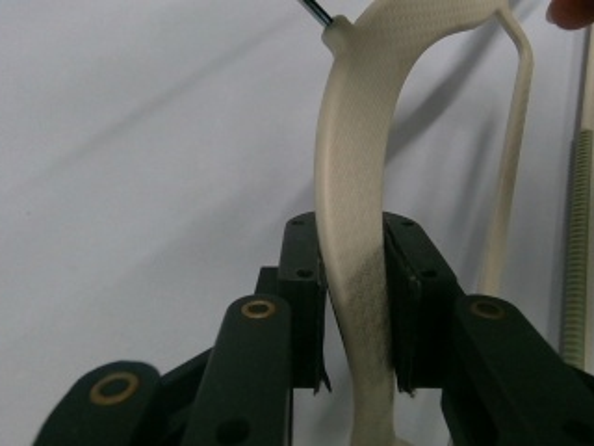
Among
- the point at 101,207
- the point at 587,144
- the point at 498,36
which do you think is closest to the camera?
the point at 101,207

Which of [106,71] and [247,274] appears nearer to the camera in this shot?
[247,274]

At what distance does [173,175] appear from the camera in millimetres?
133

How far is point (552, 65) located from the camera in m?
0.189

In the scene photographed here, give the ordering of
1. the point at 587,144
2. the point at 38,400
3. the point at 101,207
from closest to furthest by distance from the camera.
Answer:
the point at 38,400 < the point at 101,207 < the point at 587,144

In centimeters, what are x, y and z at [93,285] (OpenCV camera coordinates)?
(-5.8, 1.8, 11.5)

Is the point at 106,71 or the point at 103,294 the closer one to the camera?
the point at 103,294

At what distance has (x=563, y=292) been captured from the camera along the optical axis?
138mm

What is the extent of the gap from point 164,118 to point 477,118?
125mm

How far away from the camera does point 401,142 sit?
15.5 centimetres

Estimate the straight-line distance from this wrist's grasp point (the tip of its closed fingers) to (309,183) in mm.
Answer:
35

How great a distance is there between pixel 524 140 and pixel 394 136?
58mm

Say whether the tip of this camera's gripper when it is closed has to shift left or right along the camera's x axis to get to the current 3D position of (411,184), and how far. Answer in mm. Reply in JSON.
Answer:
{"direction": "right", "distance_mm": 30}

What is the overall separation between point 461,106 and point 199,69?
10.7 cm

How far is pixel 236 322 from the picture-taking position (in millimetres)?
64

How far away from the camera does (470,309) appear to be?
66 millimetres

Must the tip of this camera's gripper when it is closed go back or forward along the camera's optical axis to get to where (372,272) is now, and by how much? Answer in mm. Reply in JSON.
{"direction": "back", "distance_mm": 32}

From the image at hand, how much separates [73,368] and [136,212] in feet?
0.153

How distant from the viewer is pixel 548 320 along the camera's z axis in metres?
0.133

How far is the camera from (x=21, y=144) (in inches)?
5.07

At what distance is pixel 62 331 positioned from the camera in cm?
10.9

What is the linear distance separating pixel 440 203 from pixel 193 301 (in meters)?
0.092

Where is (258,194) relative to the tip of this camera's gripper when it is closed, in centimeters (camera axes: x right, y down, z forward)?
(-2.5, -1.7, 2.1)

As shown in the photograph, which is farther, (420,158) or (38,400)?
(420,158)

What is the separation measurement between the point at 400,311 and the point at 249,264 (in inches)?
2.29

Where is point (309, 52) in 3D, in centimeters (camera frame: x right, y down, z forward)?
(0.5, -7.0, 16.6)

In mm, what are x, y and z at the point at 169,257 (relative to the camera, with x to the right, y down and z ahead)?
(-38, 10, 122)
